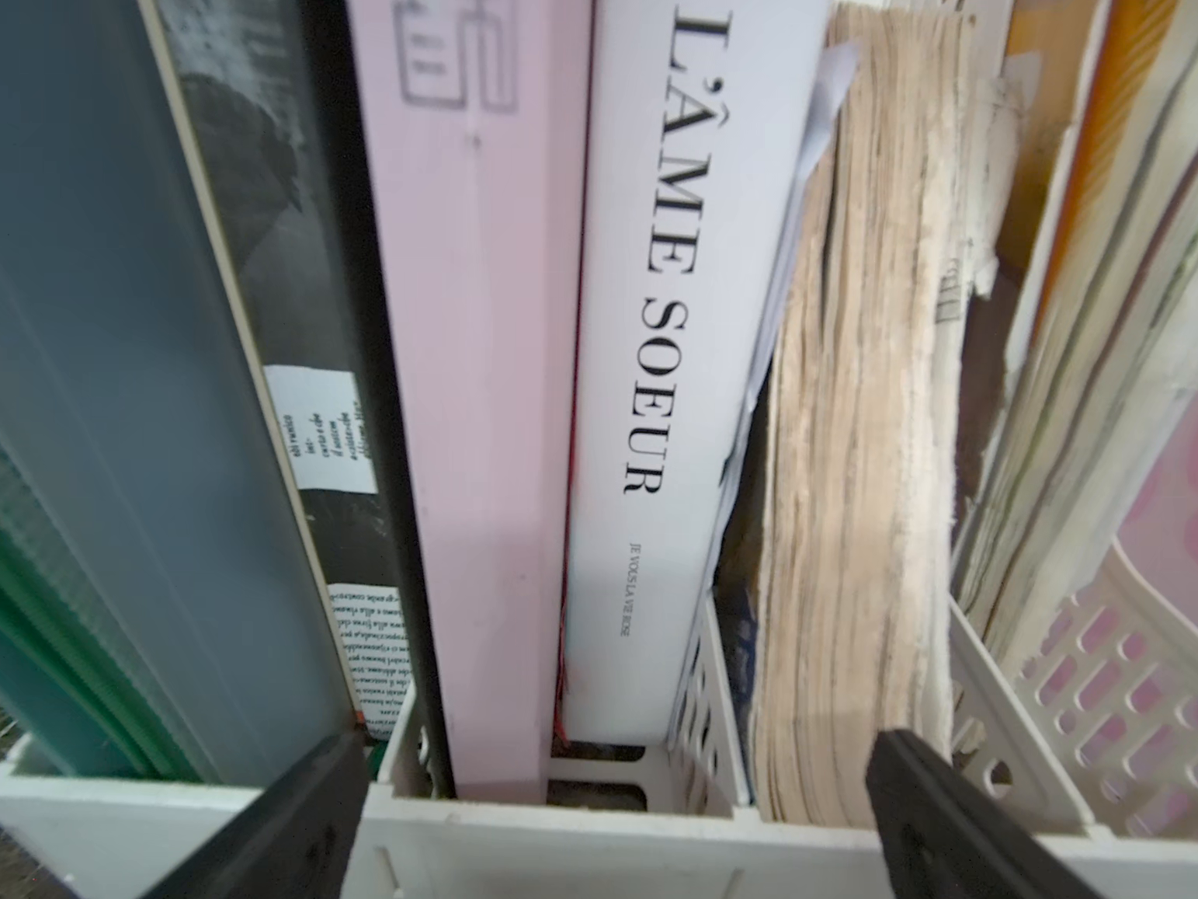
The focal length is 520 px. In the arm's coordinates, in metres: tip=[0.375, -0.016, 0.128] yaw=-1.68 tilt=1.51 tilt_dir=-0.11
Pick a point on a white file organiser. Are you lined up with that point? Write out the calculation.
White file organiser: pixel (596, 855)
Where the gripper would land if lowered straight down: (604, 853)
Error right in the image: about -0.001 m
Error up in the image: about 0.004 m
Image right, in the arm's axes = (cos(yaw), sin(yaw)) = (cos(-1.68), sin(-1.68)) = (-0.109, -0.994)
Image up, in the arm's axes = (-sin(yaw), cos(yaw)) = (0.994, -0.109)
Move = error right * image right + error up * image up = -0.001 * (-0.109, -0.994) + 0.004 * (0.994, -0.109) = (0.004, 0.001) m
Target = tip + move = (0.375, -0.016) + (0.004, 0.001) = (0.379, -0.015) m
Distance to move = sqrt(0.004^2 + 0.001^2) = 0.004 m
Lined up (within 0.02 m)? 0.004 < 0.02, so yes
